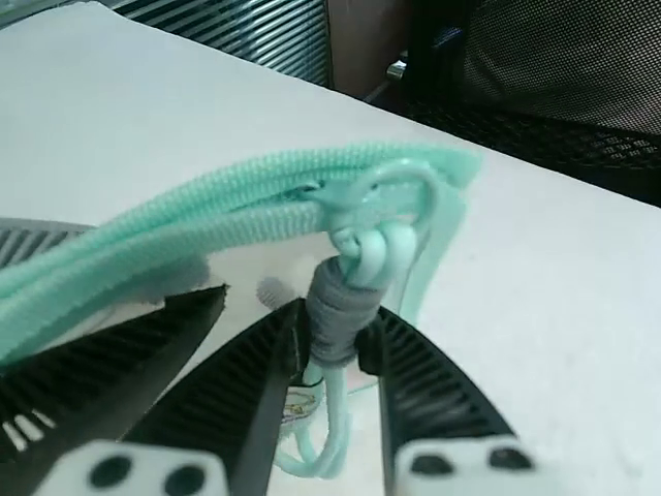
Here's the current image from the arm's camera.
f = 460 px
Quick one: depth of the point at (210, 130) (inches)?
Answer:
18.6 inches
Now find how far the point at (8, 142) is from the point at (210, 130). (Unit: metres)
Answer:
0.195 metres
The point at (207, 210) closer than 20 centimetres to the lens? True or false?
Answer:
true
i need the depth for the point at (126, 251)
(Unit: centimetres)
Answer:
10.7 centimetres
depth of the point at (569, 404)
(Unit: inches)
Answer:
11.0 inches
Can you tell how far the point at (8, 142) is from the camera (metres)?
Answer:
0.457 metres
